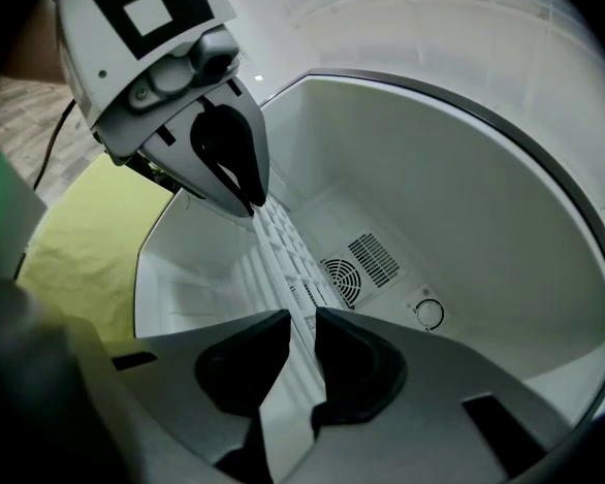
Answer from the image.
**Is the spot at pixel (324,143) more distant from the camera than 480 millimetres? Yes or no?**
No.

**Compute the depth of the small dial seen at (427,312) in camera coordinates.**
The depth is 183 millimetres.

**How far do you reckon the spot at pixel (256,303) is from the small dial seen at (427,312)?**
Straight line: 306 millimetres.

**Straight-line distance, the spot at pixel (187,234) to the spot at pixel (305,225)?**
Roughly 224 millimetres.

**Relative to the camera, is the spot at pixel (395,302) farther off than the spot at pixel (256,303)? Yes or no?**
No.

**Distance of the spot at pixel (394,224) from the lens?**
About 231 millimetres.

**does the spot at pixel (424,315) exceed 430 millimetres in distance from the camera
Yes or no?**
No.

